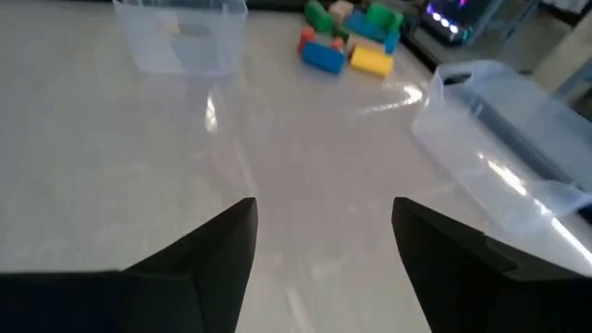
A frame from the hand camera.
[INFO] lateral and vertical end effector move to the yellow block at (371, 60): 10.5 cm right; 4.7 cm up
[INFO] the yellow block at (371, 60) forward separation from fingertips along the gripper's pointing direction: 39.7 cm
